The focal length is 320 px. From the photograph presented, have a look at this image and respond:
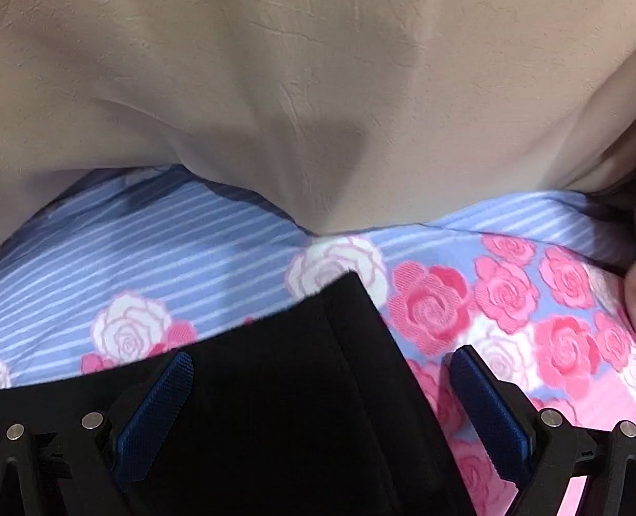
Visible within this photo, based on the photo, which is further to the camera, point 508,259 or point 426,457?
point 508,259

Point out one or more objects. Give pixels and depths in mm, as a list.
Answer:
- floral bedsheet (112,245): 158 mm
- black pants (267,432): 110 mm

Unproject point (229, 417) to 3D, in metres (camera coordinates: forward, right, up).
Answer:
(0.114, -0.035, -0.063)

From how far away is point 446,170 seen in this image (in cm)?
13.0

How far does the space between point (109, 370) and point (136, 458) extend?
7.7 centimetres

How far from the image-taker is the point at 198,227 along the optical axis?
0.529ft

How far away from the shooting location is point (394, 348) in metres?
0.120

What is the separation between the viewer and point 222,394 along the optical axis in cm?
11.9

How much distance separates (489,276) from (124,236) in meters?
0.199

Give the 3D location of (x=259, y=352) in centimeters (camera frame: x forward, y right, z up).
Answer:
(12.7, -2.4, -3.9)

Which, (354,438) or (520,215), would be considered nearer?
(354,438)

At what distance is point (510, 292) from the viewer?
141 mm

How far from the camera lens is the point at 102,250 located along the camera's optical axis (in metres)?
0.157

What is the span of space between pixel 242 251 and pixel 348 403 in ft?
0.284

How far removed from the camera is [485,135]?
0.375ft

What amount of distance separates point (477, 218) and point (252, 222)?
12.1cm

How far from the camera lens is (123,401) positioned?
0.245ft

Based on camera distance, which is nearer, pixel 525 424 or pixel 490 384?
pixel 525 424
